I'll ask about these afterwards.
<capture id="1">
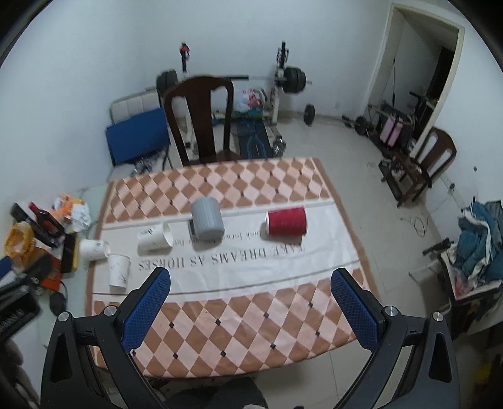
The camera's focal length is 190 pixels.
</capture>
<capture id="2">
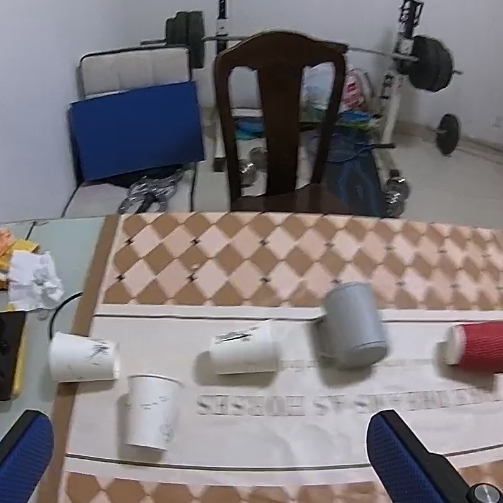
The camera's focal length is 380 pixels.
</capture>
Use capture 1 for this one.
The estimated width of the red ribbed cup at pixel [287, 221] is 110 mm.
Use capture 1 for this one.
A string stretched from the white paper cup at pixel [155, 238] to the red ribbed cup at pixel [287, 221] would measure 356 mm.
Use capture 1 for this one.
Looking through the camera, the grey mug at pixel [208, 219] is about 491 mm away.
